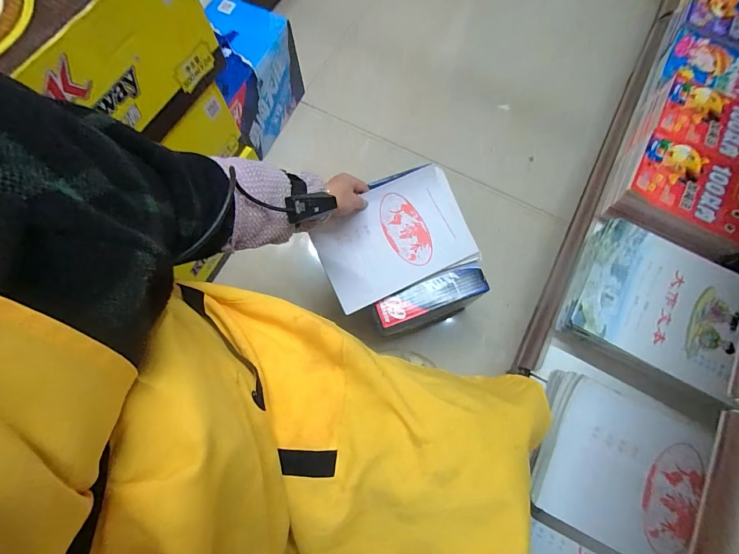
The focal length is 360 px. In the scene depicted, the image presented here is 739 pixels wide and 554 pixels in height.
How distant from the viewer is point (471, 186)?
914 mm

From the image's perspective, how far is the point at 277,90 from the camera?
0.835m

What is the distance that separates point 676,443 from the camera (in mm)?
498

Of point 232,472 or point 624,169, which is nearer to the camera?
point 232,472

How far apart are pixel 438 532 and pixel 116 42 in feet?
2.001

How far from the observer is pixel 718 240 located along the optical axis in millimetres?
595

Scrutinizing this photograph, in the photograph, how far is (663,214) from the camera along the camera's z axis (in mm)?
601

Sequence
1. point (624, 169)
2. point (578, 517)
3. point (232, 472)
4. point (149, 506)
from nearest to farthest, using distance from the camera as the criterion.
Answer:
point (149, 506) → point (232, 472) → point (578, 517) → point (624, 169)

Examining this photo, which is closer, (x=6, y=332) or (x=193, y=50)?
(x=6, y=332)

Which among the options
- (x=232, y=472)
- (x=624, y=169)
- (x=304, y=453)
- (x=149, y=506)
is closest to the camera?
(x=149, y=506)

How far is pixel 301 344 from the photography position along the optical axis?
1.241ft

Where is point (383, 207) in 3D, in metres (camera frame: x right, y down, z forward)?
(0.025, -0.127, 0.646)

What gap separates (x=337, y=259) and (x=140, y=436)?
0.458 meters

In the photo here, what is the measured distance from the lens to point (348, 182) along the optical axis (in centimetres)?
58.1

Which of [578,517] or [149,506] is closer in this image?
[149,506]

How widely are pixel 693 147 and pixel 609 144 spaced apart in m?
0.187

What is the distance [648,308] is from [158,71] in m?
0.786

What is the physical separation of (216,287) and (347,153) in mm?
665

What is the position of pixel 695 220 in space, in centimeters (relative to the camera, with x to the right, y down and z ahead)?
(54.7, -9.4, 59.8)

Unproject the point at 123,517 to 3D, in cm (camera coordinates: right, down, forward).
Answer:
(-11.6, 11.4, 16.9)

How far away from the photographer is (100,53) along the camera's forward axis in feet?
1.277

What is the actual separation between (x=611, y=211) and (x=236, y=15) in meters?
0.867

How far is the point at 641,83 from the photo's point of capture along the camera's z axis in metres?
0.811
